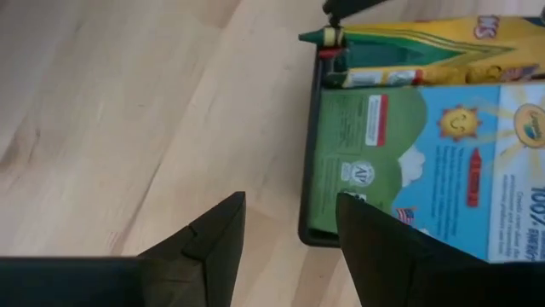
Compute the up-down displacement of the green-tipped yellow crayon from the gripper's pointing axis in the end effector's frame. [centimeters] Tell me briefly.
Around 6.2 centimetres up, I think.
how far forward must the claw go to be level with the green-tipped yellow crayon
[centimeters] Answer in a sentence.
It's 4.8 centimetres.
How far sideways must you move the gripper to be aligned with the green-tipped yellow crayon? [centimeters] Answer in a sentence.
I'd say 1.7 centimetres to the right.
